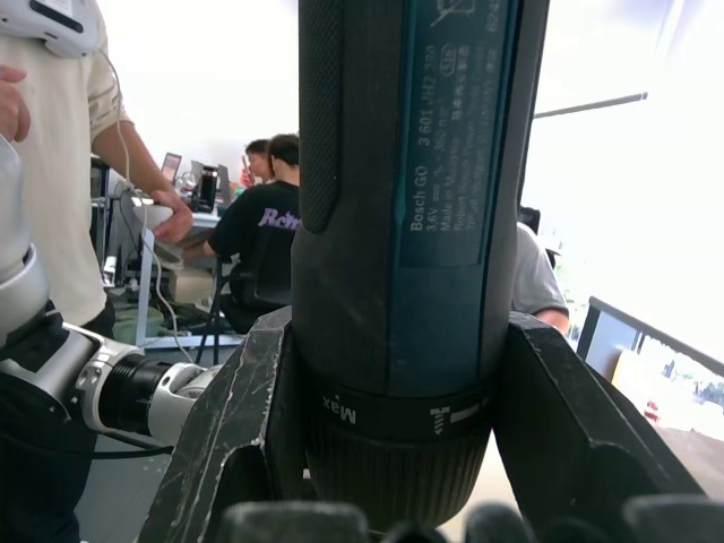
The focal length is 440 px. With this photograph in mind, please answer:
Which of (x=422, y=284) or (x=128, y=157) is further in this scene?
(x=128, y=157)

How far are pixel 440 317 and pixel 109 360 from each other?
346 mm

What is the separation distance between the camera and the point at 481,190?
62mm

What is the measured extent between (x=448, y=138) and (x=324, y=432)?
54 millimetres

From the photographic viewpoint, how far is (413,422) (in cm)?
7.2

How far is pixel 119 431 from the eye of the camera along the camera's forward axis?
331 mm

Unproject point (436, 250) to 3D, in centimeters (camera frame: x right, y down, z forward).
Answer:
(1.0, -0.3, 6.3)

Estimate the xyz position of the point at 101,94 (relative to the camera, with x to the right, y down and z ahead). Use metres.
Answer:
(-0.480, -0.321, 0.805)

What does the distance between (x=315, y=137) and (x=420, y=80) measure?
0.017 metres

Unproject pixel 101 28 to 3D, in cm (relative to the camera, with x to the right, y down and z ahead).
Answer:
(-42.6, -39.2, 71.3)

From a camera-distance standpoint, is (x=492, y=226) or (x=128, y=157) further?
(x=128, y=157)

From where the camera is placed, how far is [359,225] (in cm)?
6.4

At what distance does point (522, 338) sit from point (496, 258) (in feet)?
0.056

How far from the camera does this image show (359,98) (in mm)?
59

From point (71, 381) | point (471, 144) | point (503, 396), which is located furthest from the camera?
point (71, 381)

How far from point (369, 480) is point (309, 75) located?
6.8cm

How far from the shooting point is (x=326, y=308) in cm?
7.0

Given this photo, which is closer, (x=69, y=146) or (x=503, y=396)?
(x=503, y=396)

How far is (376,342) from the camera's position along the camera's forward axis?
67 millimetres

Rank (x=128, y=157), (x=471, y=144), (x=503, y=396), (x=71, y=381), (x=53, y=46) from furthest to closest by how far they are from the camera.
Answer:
(x=128, y=157) > (x=53, y=46) > (x=71, y=381) > (x=503, y=396) > (x=471, y=144)

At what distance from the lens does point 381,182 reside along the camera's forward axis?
0.199 feet

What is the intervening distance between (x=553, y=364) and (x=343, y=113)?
0.049 m

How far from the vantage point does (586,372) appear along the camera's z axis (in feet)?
0.218
